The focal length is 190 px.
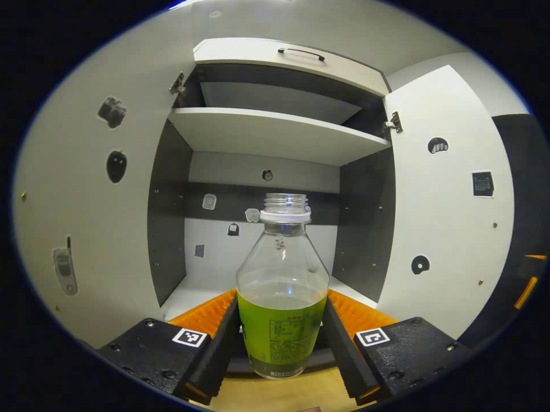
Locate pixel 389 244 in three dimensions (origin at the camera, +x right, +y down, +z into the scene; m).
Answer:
(0.247, 0.093, 0.334)

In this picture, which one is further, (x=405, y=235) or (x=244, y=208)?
(x=244, y=208)

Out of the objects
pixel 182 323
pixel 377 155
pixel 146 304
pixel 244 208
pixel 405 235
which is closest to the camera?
pixel 182 323

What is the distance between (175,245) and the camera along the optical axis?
0.40m

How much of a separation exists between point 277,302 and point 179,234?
434 millimetres

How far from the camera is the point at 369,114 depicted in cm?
40.7

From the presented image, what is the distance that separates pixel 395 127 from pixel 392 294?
0.41 m

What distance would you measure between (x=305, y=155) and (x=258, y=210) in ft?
0.75

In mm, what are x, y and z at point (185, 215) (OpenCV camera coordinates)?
(-259, 30, 488)

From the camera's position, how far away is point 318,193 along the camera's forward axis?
0.57 meters

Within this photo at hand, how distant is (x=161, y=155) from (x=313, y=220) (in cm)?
46.0

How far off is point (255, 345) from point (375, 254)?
0.38m

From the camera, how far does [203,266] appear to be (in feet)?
1.61

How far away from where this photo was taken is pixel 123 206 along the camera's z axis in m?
0.17

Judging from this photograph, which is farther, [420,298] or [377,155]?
[377,155]

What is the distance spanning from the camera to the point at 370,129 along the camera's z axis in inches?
16.17

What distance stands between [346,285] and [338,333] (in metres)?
0.48

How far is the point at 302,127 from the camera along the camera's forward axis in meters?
0.34

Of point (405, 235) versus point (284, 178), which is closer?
point (405, 235)

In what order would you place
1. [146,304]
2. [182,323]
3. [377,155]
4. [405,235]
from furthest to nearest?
[377,155] → [405,235] → [146,304] → [182,323]

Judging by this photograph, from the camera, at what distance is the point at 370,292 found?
0.36 m

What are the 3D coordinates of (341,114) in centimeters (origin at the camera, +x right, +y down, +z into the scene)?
(21.1, -33.9, 49.6)

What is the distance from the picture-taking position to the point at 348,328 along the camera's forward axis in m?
0.07
